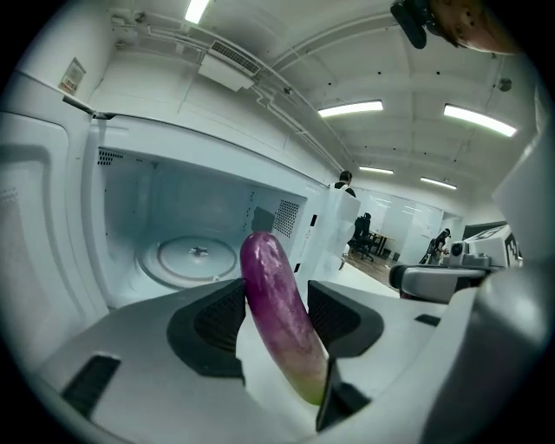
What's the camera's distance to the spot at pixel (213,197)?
The camera is 0.373 m from the spot at pixel (213,197).
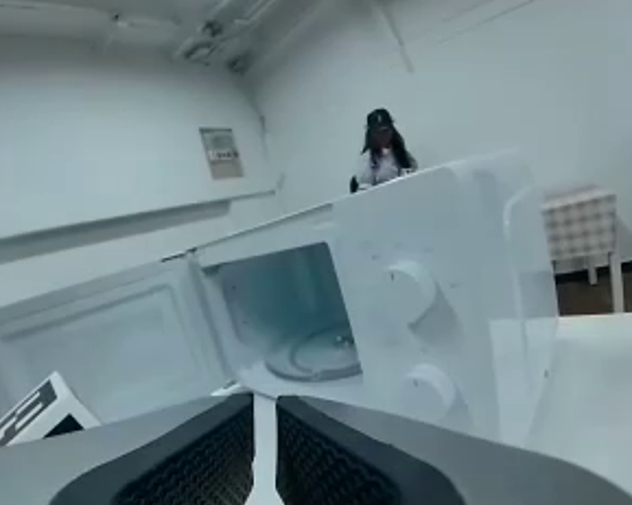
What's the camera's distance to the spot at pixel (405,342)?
The camera is 0.235 m from the spot at pixel (405,342).
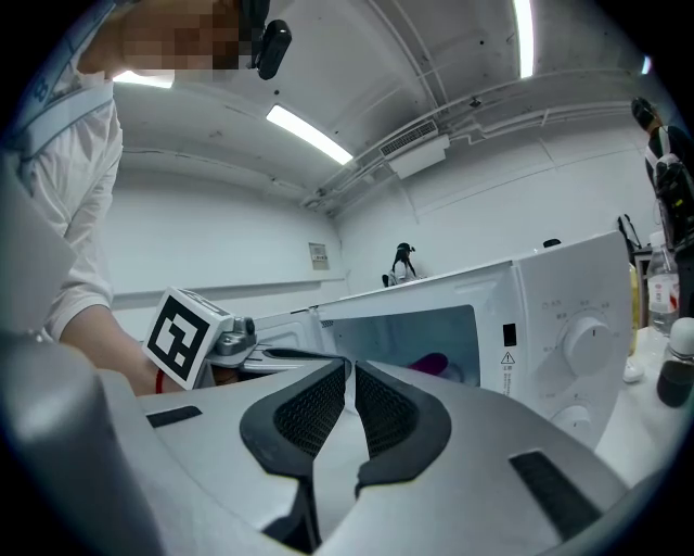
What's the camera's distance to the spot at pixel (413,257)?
The camera is 2.638 m from the spot at pixel (413,257).
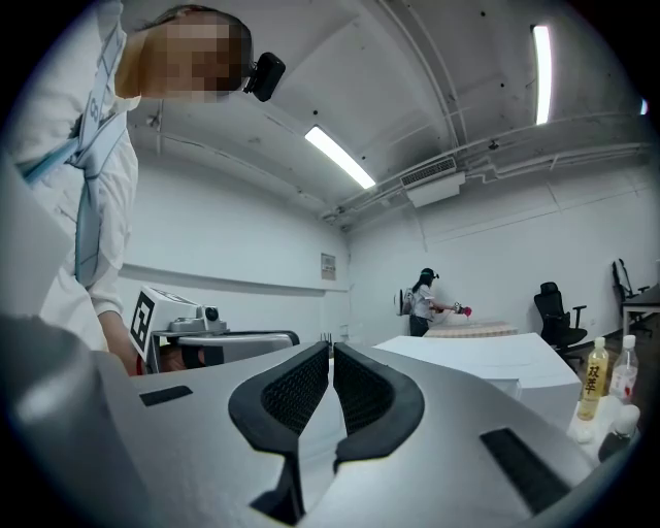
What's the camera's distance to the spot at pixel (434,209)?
The camera is 2.456 m from the spot at pixel (434,209).
